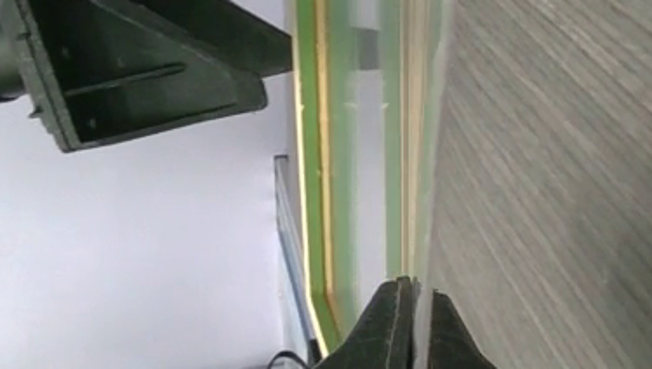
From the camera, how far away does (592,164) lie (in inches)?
5.47

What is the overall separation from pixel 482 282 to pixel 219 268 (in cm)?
59.4

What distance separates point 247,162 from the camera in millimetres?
712

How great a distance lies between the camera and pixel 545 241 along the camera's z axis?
16.3 cm

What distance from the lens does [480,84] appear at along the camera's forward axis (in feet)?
0.630

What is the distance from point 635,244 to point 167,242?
65.6cm

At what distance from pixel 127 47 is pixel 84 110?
0.105 feet

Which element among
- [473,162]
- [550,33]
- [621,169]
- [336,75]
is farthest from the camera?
[336,75]

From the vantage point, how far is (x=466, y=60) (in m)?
0.200

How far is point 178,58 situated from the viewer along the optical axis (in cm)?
32.2

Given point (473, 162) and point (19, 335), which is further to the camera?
point (19, 335)

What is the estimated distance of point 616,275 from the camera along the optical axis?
13.4 cm

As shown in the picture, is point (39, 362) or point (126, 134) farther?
point (39, 362)

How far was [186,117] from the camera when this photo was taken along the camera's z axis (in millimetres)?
327

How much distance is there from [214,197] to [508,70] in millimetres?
573

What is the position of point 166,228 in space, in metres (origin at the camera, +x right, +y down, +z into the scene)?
(-0.148, 0.043, 0.737)

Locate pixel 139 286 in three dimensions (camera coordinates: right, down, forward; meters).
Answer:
(-0.181, 0.102, 0.771)

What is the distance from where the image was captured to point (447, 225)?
0.755 feet

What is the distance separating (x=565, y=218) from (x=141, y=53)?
0.219 metres

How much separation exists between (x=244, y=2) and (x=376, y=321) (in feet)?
1.697

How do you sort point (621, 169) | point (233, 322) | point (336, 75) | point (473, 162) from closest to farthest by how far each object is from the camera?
point (621, 169)
point (473, 162)
point (336, 75)
point (233, 322)

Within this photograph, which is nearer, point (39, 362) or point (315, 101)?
point (315, 101)

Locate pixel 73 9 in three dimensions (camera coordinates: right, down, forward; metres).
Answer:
(-0.099, -0.069, 0.319)
